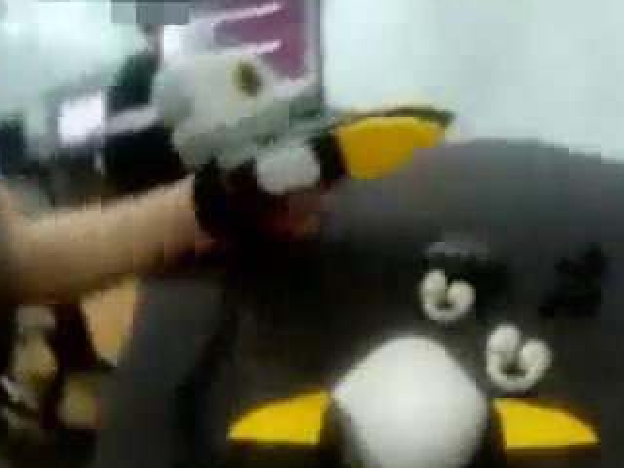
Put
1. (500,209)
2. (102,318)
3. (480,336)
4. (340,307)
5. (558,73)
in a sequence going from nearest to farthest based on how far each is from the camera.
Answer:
(480,336) → (340,307) → (500,209) → (558,73) → (102,318)

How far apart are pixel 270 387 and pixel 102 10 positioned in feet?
9.591

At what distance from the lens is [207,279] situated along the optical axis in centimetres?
28.5

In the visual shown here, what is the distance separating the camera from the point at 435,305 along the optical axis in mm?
211

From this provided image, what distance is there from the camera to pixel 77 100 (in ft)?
7.653

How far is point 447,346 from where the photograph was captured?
186 millimetres

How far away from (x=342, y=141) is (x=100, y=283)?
0.256 m

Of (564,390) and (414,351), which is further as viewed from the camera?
(564,390)

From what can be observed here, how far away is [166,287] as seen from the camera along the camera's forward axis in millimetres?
279

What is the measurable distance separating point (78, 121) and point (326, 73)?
1.582 metres

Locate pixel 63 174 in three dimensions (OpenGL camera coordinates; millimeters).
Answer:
(-1622, 339, -2287)

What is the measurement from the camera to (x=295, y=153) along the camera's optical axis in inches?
8.65

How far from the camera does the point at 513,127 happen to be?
84.9 centimetres

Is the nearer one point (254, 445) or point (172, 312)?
point (254, 445)

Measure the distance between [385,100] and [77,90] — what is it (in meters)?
2.071

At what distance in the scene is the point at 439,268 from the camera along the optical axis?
23.2 cm

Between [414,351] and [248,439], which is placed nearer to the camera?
[248,439]

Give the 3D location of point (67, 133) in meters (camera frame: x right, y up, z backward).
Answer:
(-1.558, 0.571, -2.192)

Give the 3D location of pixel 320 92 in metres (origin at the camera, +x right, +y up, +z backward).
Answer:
(0.031, 0.889, -2.519)

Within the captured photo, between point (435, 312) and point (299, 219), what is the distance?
0.120m

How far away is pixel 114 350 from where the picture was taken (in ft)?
4.789

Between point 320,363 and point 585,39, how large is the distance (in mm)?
734

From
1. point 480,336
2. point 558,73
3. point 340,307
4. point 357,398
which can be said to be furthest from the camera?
point 558,73
